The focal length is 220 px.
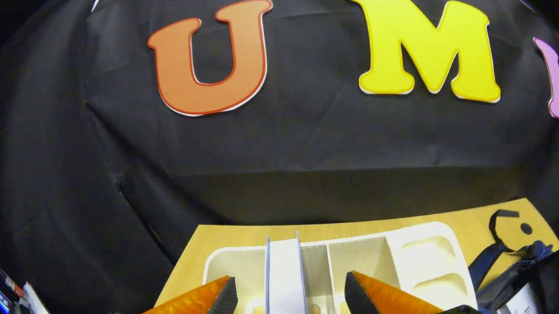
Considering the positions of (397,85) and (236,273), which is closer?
(236,273)

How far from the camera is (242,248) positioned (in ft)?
0.87

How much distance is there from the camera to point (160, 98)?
442mm

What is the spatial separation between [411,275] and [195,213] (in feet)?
1.93

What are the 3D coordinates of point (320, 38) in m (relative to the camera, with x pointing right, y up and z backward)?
(0.072, 0.260, -0.354)

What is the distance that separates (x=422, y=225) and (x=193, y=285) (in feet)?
1.53

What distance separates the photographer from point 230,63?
1.311 feet

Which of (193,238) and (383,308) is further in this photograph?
(193,238)

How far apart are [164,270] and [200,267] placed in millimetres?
382

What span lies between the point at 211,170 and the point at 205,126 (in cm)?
12.0

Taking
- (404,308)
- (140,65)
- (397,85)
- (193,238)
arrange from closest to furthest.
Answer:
1. (404,308)
2. (397,85)
3. (140,65)
4. (193,238)

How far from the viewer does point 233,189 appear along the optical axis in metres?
0.51

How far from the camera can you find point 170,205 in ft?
1.97

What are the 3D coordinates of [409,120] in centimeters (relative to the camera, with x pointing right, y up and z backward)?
(25.7, 9.3, -37.7)

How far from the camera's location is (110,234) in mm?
489

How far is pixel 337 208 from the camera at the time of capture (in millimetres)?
493

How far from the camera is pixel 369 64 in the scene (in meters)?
0.36

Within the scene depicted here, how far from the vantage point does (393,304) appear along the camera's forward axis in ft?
0.25

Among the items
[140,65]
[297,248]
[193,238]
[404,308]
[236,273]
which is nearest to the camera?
[404,308]

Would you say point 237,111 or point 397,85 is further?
point 237,111

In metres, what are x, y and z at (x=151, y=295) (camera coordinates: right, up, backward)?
(-0.504, -0.570, -0.560)

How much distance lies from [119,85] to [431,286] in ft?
2.50
